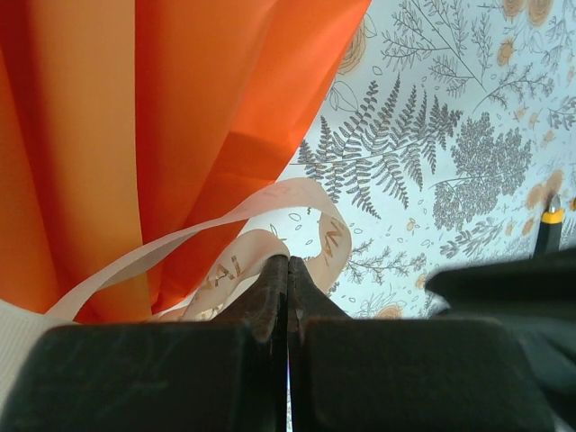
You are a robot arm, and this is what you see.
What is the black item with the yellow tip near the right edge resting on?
It is resting on the white patterned surface.
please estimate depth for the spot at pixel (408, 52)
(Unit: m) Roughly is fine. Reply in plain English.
Looking through the camera, the spot at pixel (408, 52) is about 0.23 metres away.
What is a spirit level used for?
It is used to check whether a surface is perfectly horizontal or vertical.
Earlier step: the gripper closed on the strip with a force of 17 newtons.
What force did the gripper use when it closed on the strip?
It used a force of 17 newtons.
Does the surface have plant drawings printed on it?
Yes, it does.
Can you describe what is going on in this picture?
A dark gripper is at a looped, sheer pale ribbon beside folded bright orange material, above a white surface with a botanical print.
